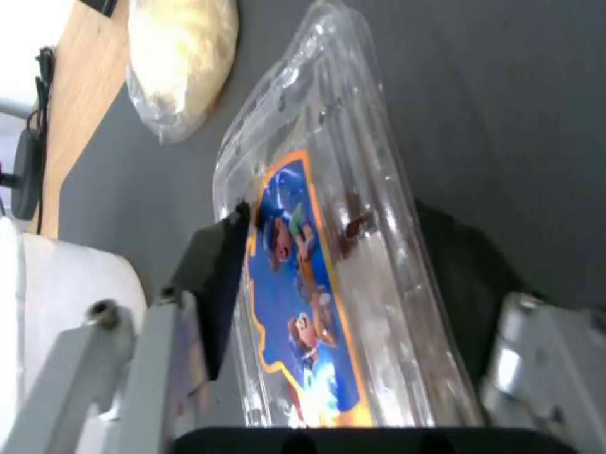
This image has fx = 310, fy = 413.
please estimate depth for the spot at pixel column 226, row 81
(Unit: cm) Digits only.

22.7

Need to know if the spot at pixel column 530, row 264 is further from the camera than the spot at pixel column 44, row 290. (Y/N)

N.

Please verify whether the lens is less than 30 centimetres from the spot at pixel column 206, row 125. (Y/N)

Y.

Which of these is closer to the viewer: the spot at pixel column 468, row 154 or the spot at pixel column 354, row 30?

spot at pixel column 468, row 154

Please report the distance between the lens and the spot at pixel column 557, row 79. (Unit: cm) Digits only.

10.7

